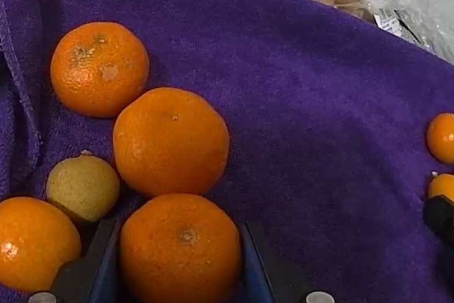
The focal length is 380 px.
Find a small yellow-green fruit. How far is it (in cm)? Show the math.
Location: (83, 188)
Opposite edges: (55, 165), (113, 207)
Size in the image = √((113 − 55)² + (207 − 165)²) = 72 px
True size ≈ 2.4 cm
Depth = focal length × true size / size in the image = 380 × 2.4 / 72 = 12.7 cm
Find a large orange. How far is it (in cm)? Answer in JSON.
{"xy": [180, 252], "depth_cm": 9.8}
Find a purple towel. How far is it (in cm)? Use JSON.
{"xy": [308, 103], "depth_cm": 19.7}
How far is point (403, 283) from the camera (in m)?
0.149
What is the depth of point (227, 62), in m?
0.197
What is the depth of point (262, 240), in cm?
10.3
